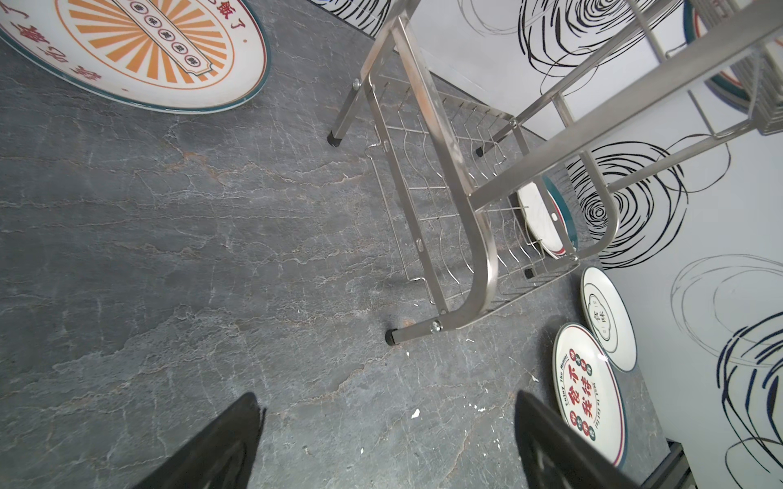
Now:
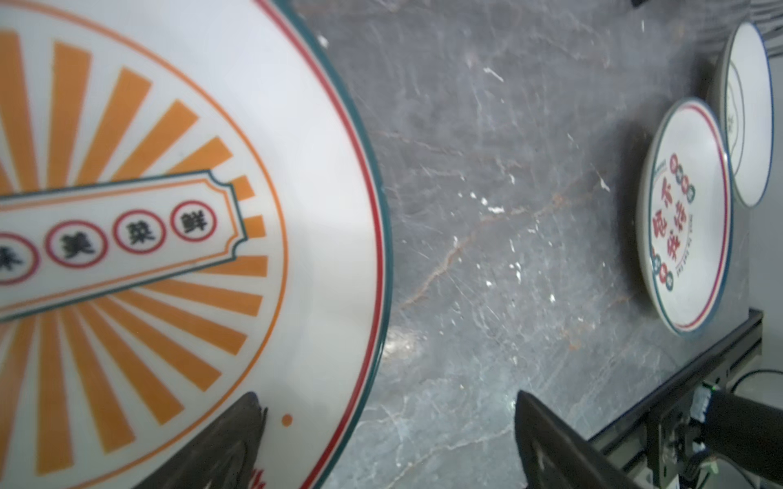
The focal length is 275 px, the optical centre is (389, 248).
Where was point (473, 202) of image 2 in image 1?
[470, 408]
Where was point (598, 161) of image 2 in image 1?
[528, 365]
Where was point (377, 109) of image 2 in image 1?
[427, 374]
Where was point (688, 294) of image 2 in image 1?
[607, 442]
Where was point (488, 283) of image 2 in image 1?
[483, 453]
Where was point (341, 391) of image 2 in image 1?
out of view
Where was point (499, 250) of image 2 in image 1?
[486, 432]
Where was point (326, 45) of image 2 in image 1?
[409, 354]
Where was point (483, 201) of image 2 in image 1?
[475, 406]
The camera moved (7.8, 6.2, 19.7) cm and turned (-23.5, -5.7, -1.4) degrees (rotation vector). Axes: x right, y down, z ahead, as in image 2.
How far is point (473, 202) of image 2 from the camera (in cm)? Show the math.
Same point in image 1: (470, 408)
Lens distortion: small, but non-square pixels can throw off triangulation
Depth ≈ 15.6 cm
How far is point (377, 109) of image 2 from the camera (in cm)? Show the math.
Same point in image 1: (427, 374)
Lens distortion: small, but non-square pixels can throw off triangulation
Depth ≈ 12.7 cm
